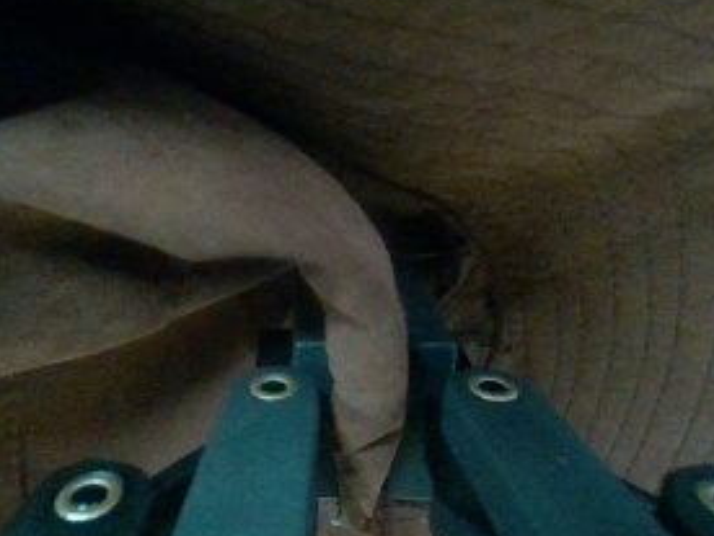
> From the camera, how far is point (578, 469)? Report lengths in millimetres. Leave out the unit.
64
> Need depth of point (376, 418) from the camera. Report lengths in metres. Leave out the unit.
0.083
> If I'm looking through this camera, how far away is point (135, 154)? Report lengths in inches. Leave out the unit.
2.7
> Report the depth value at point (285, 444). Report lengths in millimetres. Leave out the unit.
66
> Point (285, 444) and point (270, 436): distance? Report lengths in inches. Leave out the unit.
0.1
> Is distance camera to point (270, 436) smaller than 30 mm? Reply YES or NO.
NO
